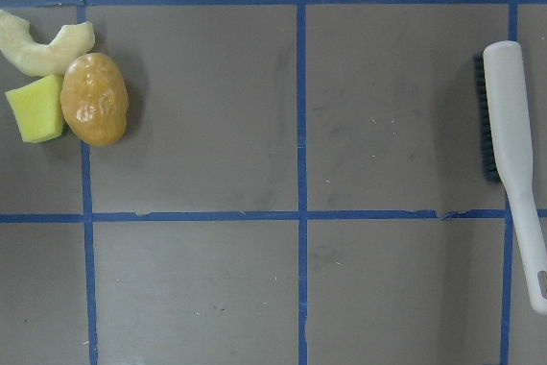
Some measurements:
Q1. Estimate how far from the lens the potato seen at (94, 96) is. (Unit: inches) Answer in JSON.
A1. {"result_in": 17.7}

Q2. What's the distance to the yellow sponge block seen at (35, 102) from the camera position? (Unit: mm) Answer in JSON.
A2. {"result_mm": 473}

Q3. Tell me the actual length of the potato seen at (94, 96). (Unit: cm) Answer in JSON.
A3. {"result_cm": 9.3}

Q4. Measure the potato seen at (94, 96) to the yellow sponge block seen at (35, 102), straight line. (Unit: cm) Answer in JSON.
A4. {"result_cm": 8.0}

